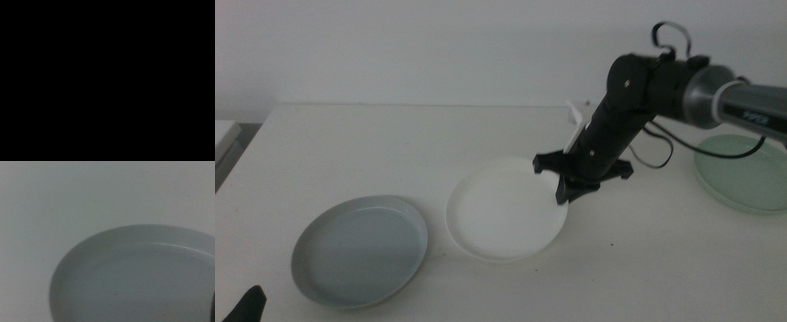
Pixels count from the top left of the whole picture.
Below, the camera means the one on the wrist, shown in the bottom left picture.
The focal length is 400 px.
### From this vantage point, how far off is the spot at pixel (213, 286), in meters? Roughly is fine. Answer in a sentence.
Measured from the camera, the spot at pixel (213, 286) is 0.34 m away.

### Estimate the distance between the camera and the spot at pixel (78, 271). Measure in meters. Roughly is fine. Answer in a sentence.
The scene depth at the spot at pixel (78, 271) is 0.35 m.

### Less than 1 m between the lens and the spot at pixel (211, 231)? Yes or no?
yes

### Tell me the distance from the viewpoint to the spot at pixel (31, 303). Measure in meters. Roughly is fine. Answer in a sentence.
The camera is separated from the spot at pixel (31, 303) by 0.32 m.

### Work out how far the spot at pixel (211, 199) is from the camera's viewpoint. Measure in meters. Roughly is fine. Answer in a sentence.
In camera coordinates, the spot at pixel (211, 199) has a depth of 0.46 m.

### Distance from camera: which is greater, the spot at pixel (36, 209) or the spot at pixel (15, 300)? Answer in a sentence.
Between the spot at pixel (36, 209) and the spot at pixel (15, 300), the more distant from the lens is the spot at pixel (36, 209).

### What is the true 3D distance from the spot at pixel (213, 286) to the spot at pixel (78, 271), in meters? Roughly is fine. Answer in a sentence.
From the spot at pixel (213, 286) to the spot at pixel (78, 271) it is 0.11 m.

